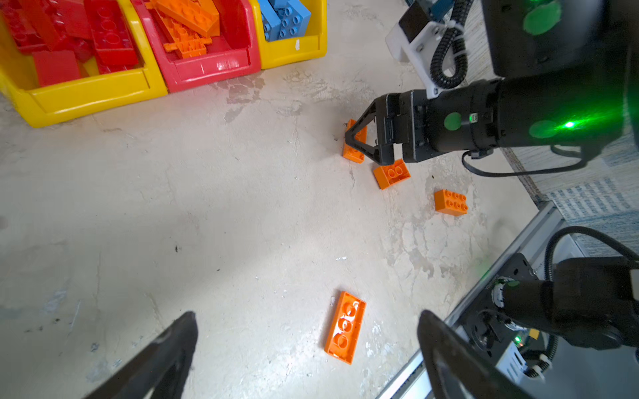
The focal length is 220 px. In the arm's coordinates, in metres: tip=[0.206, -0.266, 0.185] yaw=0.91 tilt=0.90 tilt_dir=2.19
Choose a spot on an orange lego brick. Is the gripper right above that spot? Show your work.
Orange lego brick: at (351, 306)
Going straight down, the gripper lands at: (256, 300)
Gap right in the image ≈ 0.112 m
Gap up in the image ≈ -0.008 m
Image right, in the arm's axes = (cos(yaw), sin(yaw)) = (cos(0.91), sin(0.91)) = (0.614, 0.790)
Image up, in the arm's axes = (-sin(yaw), cos(yaw)) = (-0.790, 0.614)
Move = gap right × image right + gap up × image up = 0.112 × (0.614, 0.790) + (-0.008) × (-0.790, 0.614) = (0.075, 0.084) m
Target = tip + move = (0.206, -0.266) + (0.075, 0.084) = (0.281, -0.182) m
Length of the move = √(0.075² + 0.084²) = 0.113 m
Lined up (within 0.02 m)? 0.113 ≥ 0.02, so no
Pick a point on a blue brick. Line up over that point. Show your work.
Blue brick: at (294, 15)
Going straight down, the gripper lands at: (256, 300)
Gap right in the image ≈ 0.015 m
Gap up in the image ≈ 0.347 m
Image right, in the arm's axes = (cos(yaw), sin(yaw)) = (cos(0.91), sin(0.91)) = (0.614, 0.790)
Image up, in the arm's axes = (-sin(yaw), cos(yaw)) = (-0.790, 0.614)
Move = gap right × image right + gap up × image up = 0.015 × (0.614, 0.790) + 0.347 × (-0.790, 0.614) = (-0.265, 0.225) m
Target = tip + move = (0.206, -0.266) + (-0.265, 0.225) = (-0.059, -0.041) m
Length of the move = √((-0.265)² + 0.225²) = 0.348 m
Lined up before the move (within 0.02 m)? 0.348 ≥ 0.02, so no
